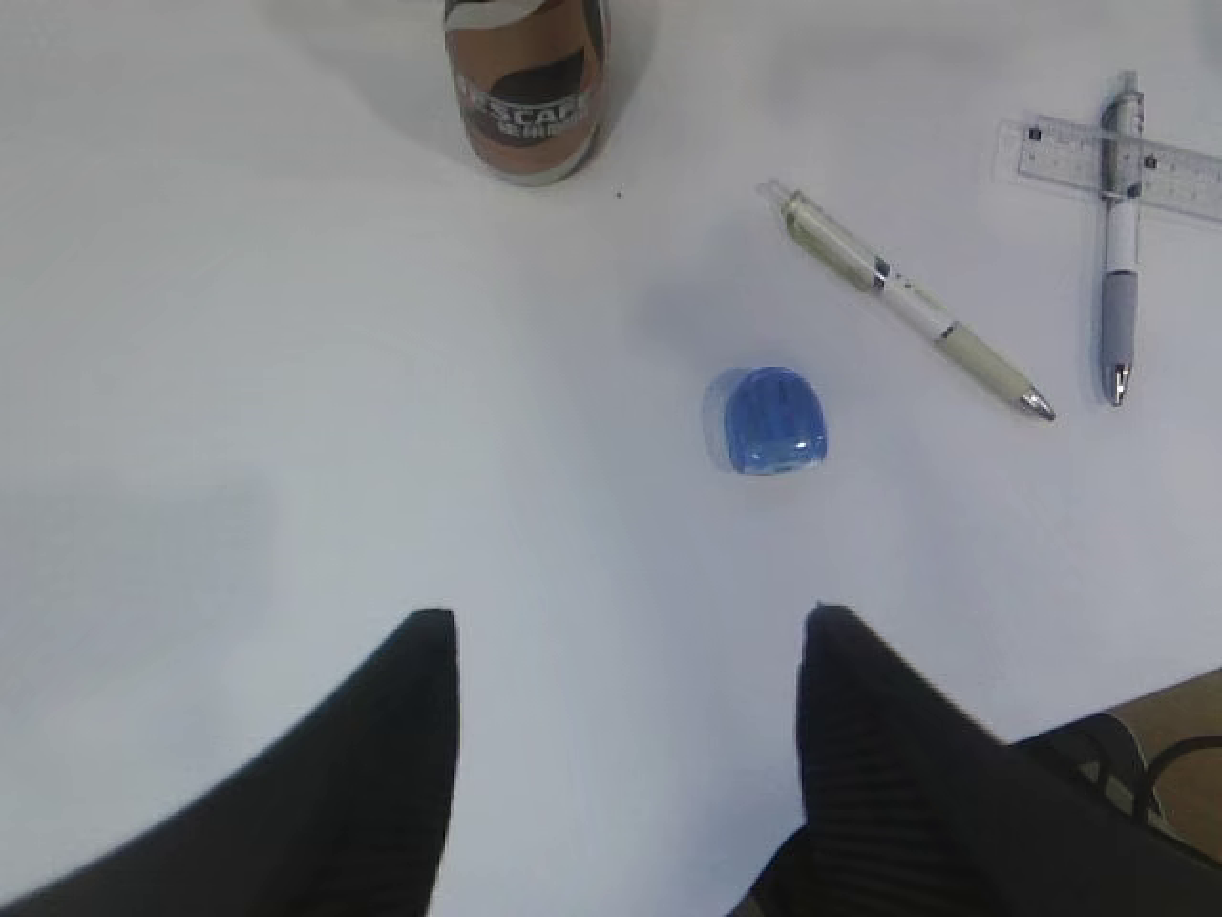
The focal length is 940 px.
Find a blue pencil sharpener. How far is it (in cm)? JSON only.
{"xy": [774, 411], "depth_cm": 35.7}
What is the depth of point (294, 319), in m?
0.37
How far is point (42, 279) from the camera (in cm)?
37.1
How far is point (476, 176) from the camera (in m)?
0.39
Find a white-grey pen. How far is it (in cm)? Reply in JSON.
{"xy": [1127, 113], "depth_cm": 39.9}
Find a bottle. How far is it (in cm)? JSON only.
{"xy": [527, 58], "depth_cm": 30.2}
